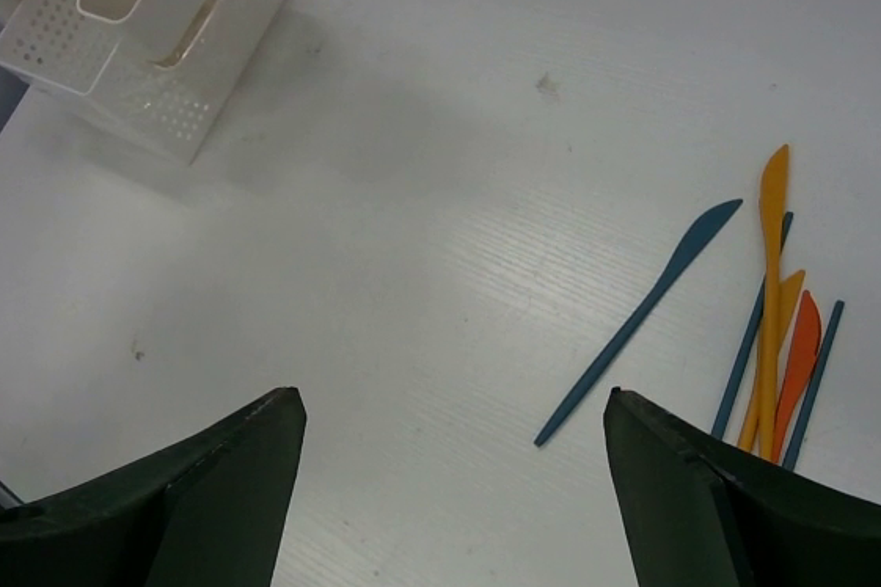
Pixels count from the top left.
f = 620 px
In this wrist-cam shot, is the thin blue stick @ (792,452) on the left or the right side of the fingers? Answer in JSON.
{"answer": "right"}
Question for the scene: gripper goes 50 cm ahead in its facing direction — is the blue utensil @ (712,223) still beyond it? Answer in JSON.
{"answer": false}
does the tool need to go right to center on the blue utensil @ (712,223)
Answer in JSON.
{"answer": true}
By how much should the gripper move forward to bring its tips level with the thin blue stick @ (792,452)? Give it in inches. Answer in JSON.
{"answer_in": 2.9}
